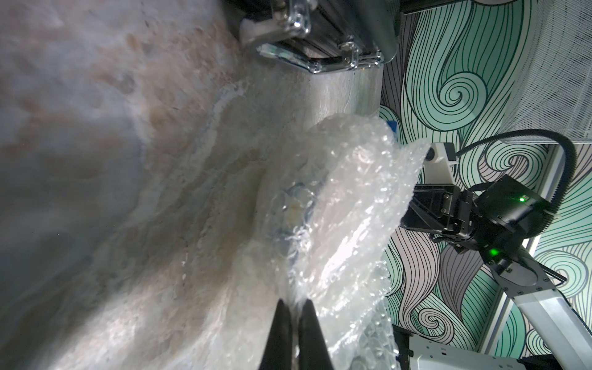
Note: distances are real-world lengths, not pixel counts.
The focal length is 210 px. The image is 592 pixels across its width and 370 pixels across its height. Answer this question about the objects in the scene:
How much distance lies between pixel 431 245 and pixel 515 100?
1.394 feet

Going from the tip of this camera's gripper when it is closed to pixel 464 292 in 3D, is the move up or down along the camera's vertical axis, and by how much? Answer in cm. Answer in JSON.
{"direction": "down", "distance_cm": 27.2}

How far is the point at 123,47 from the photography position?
0.07m

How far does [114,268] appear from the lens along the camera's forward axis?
7.5 cm

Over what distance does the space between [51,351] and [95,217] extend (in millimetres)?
40

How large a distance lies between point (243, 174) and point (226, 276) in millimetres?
59

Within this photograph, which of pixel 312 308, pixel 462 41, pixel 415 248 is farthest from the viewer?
pixel 415 248

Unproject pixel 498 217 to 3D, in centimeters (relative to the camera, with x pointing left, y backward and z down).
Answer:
(-32.3, -32.2, 4.4)

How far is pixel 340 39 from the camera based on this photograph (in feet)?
0.43

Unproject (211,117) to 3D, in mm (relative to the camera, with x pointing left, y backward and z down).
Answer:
(40, -103, -33)

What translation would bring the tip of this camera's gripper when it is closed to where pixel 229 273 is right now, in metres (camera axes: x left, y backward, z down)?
(0.039, -0.032, -0.001)

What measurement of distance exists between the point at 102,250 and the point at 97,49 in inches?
2.43

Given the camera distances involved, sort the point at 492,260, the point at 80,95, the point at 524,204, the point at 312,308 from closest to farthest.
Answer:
1. the point at 80,95
2. the point at 312,308
3. the point at 524,204
4. the point at 492,260

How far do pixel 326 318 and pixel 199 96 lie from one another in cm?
12.3

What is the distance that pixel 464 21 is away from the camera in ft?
1.67

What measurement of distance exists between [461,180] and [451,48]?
336 millimetres

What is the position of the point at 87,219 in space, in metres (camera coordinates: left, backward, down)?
(0.067, -0.067, 0.010)

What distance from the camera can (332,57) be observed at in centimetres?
15.8

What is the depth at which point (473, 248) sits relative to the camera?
357mm

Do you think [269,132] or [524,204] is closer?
[269,132]

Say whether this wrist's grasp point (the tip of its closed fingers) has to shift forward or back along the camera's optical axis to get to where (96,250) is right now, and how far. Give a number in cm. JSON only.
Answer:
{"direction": "back", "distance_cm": 2.5}

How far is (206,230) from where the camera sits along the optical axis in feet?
0.36

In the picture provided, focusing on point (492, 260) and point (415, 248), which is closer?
point (492, 260)

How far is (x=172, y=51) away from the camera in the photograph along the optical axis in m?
0.08

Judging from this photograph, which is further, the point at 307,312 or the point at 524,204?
the point at 524,204

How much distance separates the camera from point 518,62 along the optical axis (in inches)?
19.19

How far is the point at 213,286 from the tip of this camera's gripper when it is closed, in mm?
50
